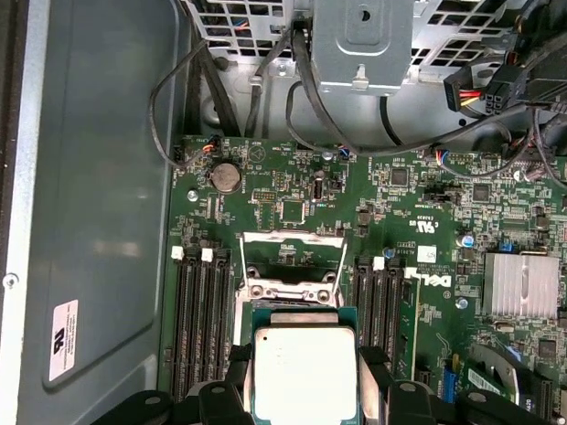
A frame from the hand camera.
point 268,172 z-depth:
26.0 centimeters.
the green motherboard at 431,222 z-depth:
25.5 centimeters.
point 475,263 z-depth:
25.1 centimeters.
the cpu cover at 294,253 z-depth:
25.7 centimeters.
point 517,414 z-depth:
9.3 centimeters.
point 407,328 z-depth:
23.2 centimeters.
